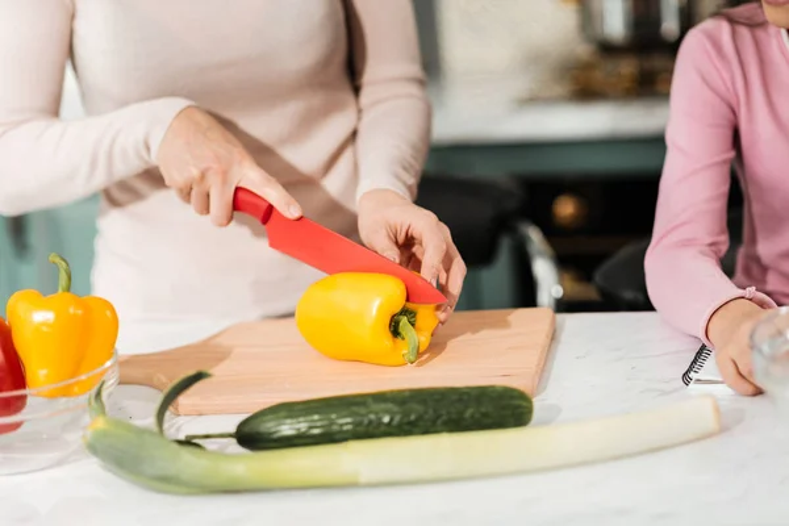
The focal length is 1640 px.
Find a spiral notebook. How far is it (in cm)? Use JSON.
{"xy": [702, 370], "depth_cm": 117.9}
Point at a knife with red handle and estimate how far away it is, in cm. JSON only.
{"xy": [328, 246], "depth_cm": 126.3}
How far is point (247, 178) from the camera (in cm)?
125.7
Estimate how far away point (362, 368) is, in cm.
123.5
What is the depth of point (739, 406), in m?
1.123
